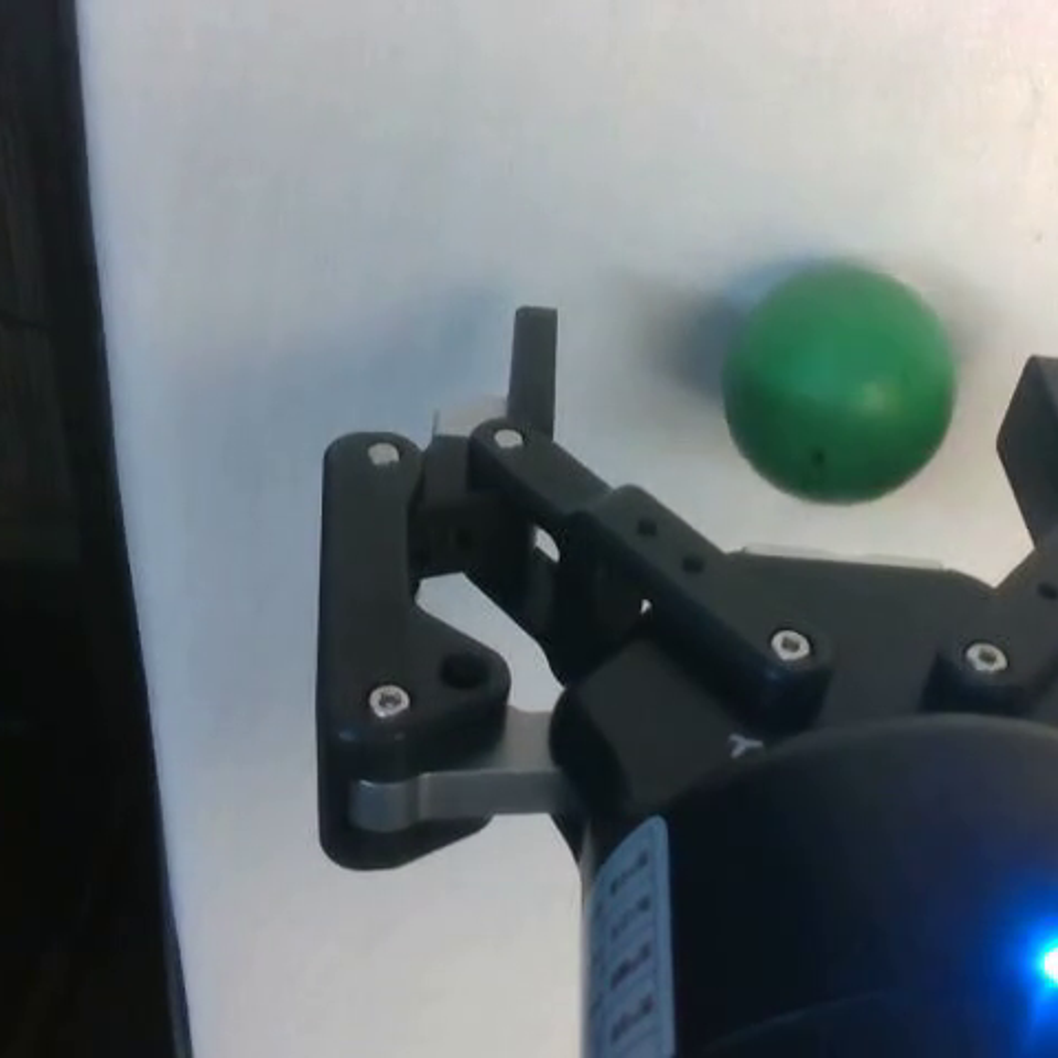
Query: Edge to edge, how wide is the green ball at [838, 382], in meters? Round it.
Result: 0.04 m
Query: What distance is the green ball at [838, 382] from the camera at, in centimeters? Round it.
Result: 23 cm
